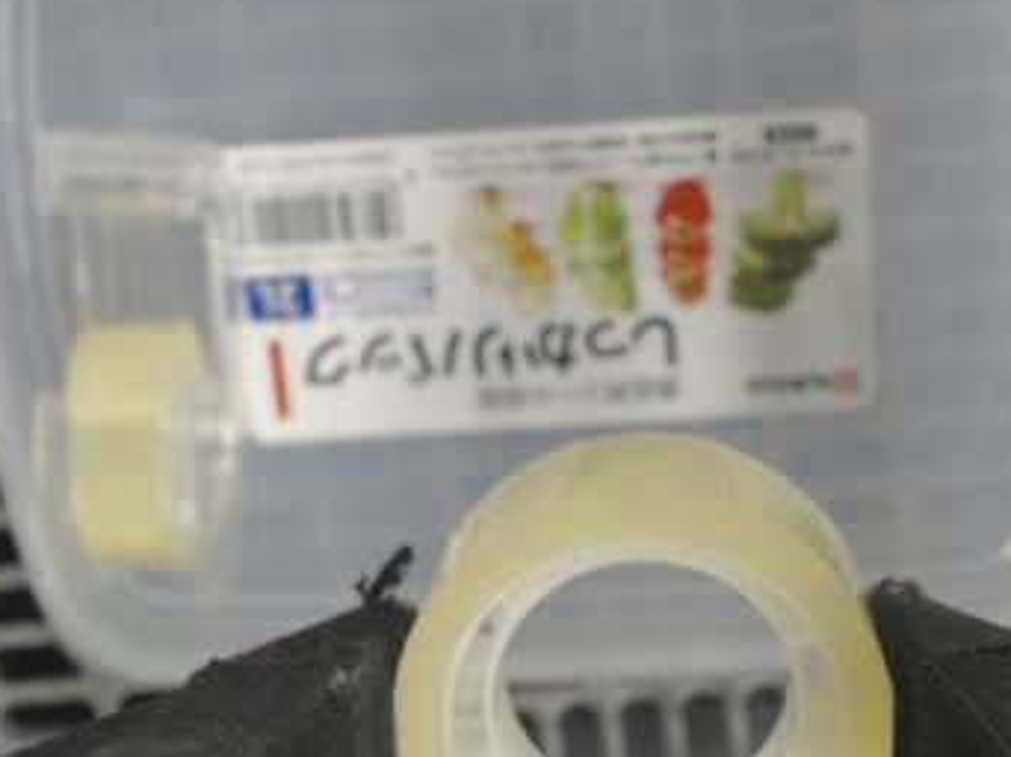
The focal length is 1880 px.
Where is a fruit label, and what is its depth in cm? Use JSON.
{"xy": [672, 267], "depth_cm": 33.6}
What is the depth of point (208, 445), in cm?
32.7
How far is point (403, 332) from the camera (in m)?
0.340
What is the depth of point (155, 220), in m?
0.318
